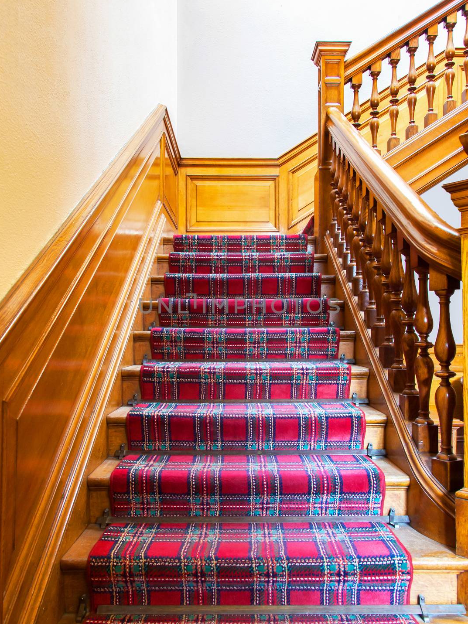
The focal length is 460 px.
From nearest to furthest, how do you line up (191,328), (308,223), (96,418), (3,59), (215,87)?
(3,59) < (96,418) < (191,328) < (308,223) < (215,87)

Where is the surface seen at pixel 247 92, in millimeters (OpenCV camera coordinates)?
(111, -1864, 3909)

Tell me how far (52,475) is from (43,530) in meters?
0.12

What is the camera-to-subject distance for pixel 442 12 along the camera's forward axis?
2.57m

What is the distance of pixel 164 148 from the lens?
2825 mm

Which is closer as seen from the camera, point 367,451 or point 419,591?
point 419,591

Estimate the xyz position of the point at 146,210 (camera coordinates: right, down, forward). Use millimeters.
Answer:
(-431, -498, 2278)

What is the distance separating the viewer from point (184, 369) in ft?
5.63

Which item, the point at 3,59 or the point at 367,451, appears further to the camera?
the point at 367,451

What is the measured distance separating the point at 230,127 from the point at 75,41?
2.70 m

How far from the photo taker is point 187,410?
5.11 ft

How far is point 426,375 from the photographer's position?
1320mm

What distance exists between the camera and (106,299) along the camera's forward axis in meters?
1.63

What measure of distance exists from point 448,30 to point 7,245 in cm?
282

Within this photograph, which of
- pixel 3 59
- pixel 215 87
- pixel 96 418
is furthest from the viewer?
pixel 215 87

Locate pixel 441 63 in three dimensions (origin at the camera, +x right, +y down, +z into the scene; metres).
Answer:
(1.55, -1.86, 3.42)

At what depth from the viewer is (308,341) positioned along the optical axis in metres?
1.91

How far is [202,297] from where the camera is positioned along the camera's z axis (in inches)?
90.4

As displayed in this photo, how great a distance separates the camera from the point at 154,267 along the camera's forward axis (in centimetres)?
242

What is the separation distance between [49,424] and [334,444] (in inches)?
35.0

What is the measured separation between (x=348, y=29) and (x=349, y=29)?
0.01 m

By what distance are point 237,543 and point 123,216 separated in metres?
1.22

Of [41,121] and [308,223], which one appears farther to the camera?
[308,223]
